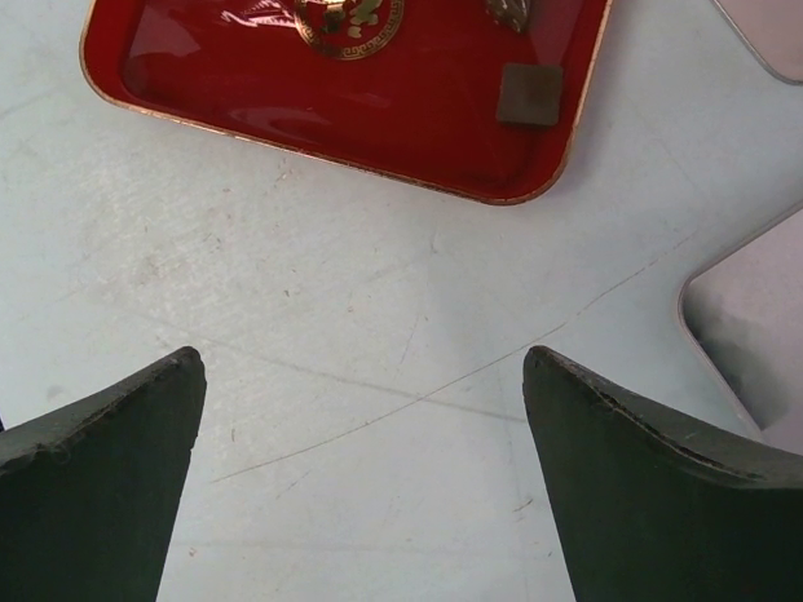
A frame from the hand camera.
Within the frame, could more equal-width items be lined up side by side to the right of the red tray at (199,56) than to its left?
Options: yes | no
yes

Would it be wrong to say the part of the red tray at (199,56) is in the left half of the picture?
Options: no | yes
no

